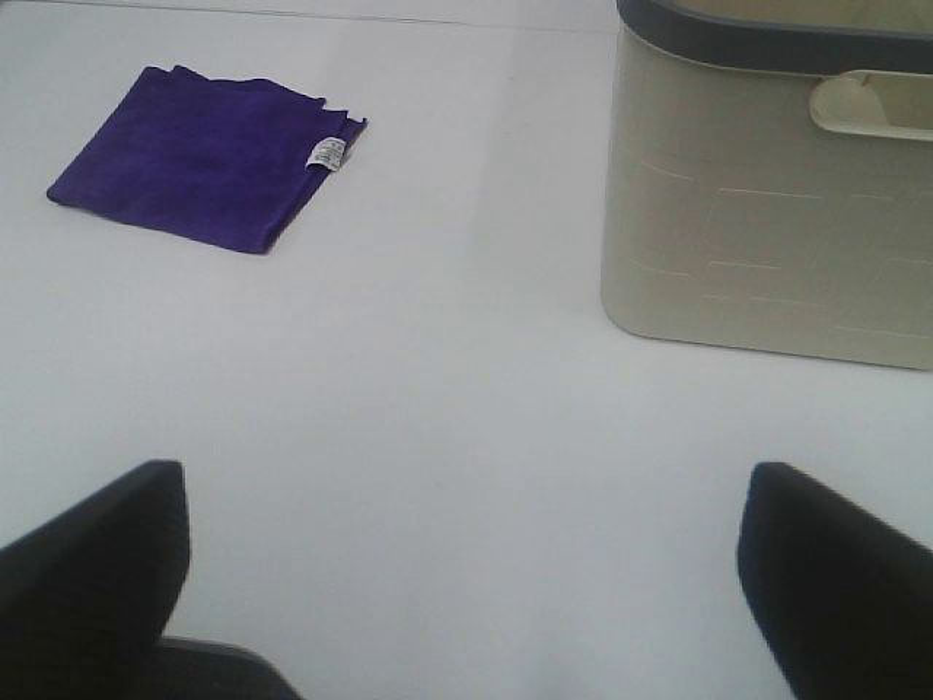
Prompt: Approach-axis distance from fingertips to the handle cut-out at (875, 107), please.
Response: 0.221 meters.

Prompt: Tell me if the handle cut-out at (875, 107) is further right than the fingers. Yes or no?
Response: Yes.

